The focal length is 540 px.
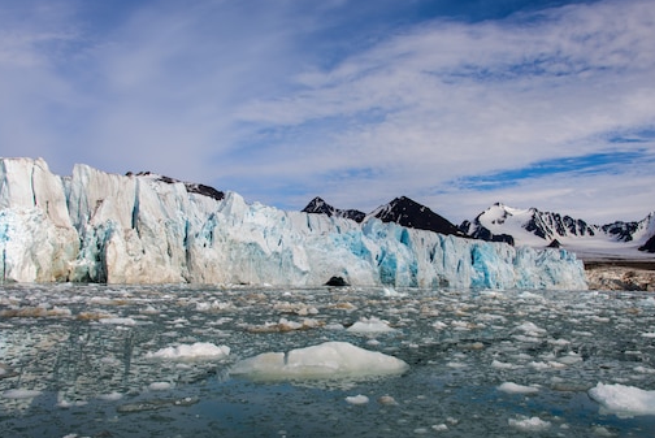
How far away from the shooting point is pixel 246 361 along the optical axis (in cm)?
705

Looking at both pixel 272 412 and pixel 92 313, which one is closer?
pixel 272 412

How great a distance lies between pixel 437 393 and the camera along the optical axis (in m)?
5.84

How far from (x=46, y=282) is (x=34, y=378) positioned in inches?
1077

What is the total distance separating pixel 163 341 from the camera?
9.39m

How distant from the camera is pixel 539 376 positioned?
674 cm

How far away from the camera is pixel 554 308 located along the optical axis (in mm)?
19243

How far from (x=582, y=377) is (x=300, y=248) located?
3236 cm

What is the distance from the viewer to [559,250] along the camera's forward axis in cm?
5110

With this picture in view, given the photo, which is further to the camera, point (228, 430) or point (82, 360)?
point (82, 360)

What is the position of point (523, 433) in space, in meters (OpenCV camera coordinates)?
(1.65, 1.80, 4.47)

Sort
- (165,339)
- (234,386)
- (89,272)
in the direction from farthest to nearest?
(89,272) → (165,339) → (234,386)

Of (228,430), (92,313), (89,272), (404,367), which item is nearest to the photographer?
(228,430)

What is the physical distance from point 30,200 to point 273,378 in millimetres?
30083

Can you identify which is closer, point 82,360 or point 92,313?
point 82,360

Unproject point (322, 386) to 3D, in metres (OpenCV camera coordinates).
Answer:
(-0.05, 1.90, 6.16)

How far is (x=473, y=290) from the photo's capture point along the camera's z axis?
37.0m

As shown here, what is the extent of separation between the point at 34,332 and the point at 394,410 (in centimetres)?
786

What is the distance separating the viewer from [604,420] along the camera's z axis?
4.89 meters

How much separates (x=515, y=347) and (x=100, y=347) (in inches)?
266

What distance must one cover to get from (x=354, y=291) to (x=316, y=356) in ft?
75.9

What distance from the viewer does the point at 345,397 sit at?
224 inches

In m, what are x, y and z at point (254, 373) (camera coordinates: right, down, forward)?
(-0.89, 1.89, 6.67)
